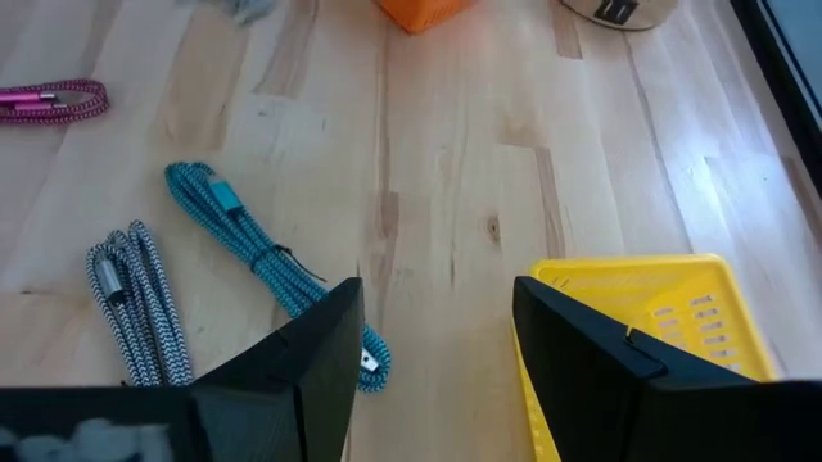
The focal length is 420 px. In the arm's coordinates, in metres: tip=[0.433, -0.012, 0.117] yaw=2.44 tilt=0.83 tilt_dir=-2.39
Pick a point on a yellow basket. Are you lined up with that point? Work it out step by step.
Yellow basket: pixel (672, 295)
Going straight down, the gripper lands at: (398, 372)
Gap right in the picture ≈ 0.155 m
Gap up in the picture ≈ 0.042 m
Picture right, in the arm's axes = (cos(yaw), sin(yaw)) = (cos(2.44), sin(2.44)) = (-0.764, 0.645)
Picture up, in the arm's axes = (-sin(yaw), cos(yaw)) = (-0.645, -0.764)
Move = gap right · picture right + gap up · picture up = 0.155 · (-0.764, 0.645) + 0.042 · (-0.645, -0.764) = (-0.146, 0.068) m
Target = tip + move = (0.433, -0.012) + (-0.146, 0.068) = (0.287, 0.056) m
Length of the move = √((-0.146)² + 0.068²) = 0.161 m
Lined up (within 0.02 m)? 0.161 ≥ 0.02, so no
